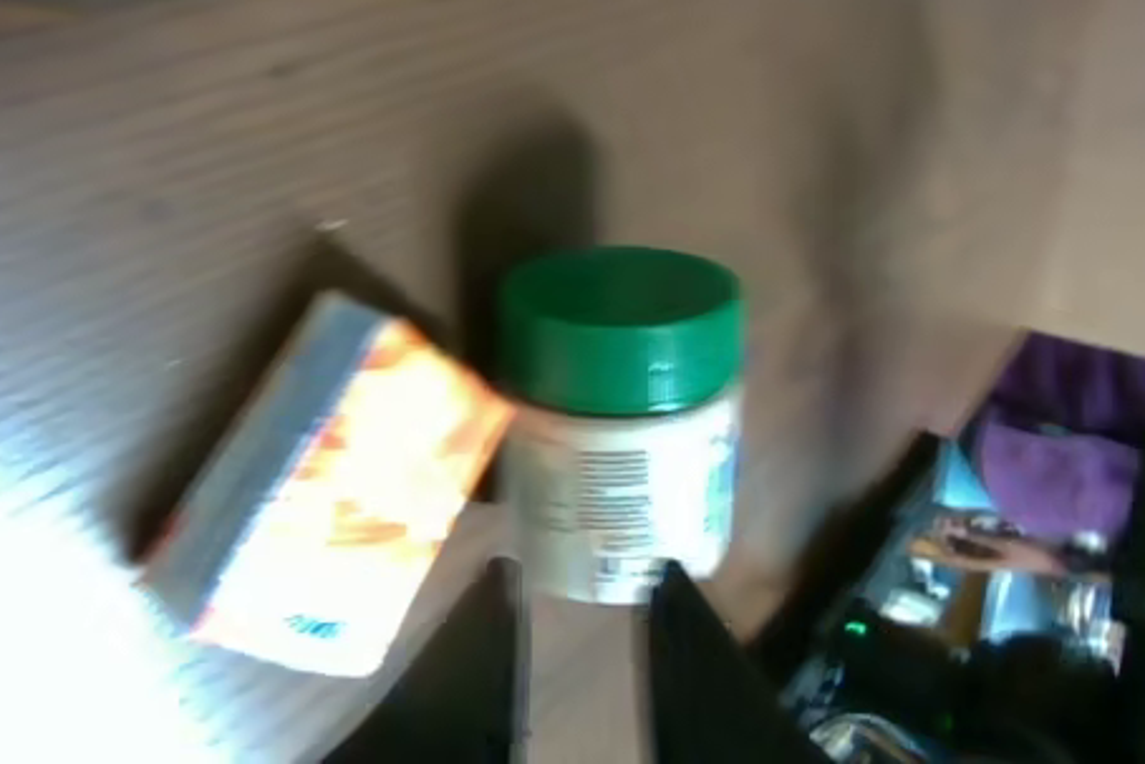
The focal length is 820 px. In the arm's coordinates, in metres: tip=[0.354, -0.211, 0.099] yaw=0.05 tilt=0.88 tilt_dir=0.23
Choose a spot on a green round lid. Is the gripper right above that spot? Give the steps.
Green round lid: at (621, 313)
Spot straight below the gripper: (145, 363)
Offset right in the picture ≈ 0.091 m
Offset up in the picture ≈ -0.001 m
Picture right, in the arm's axes = (cos(yaw), sin(yaw)) = (cos(0.05), sin(0.05)) = (0.999, 0.050)
Picture up, in the arm's axes = (-sin(yaw), cos(yaw)) = (-0.050, 0.999)
Move = offset right × picture right + offset up × picture up = 0.091 × (0.999, 0.050) + (-0.001) × (-0.050, 0.999) = (0.091, 0.004) m
Goal = tip + move = (0.354, -0.211) + (0.091, 0.004) = (0.445, -0.207) m
Length of the move = √(0.091² + 0.004²) = 0.091 m
Lined up (within 0.02 m)? 0.091 ≥ 0.02, so no
